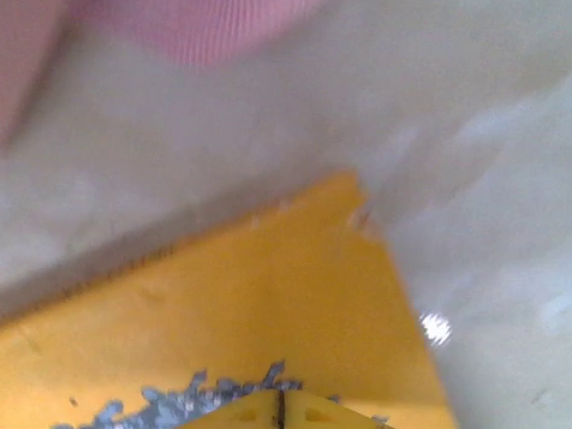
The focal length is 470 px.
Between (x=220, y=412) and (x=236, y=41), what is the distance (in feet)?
0.227

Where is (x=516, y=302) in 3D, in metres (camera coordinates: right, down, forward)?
(0.053, 0.020, 0.109)

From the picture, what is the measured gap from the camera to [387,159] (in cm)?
10.0

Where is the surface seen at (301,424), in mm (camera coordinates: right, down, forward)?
(2, 34, 74)

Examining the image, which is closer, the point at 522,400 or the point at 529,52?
the point at 529,52

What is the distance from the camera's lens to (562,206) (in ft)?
0.339

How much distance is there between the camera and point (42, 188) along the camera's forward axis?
0.329 ft

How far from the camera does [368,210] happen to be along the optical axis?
10.3 cm

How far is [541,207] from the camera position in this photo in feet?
0.339

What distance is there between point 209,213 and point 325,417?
0.157 ft

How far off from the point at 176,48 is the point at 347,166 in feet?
0.137

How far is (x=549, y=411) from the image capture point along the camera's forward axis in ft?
0.383

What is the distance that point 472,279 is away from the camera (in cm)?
10.7

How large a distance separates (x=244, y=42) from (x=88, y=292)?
2.34 inches

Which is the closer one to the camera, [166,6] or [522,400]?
[166,6]

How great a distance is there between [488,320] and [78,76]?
10.4 cm

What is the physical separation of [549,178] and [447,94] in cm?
2.9

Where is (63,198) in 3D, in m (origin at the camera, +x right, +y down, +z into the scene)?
(-0.048, -0.003, 0.101)

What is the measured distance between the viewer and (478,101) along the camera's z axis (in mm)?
97

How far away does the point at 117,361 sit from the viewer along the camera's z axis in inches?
3.82
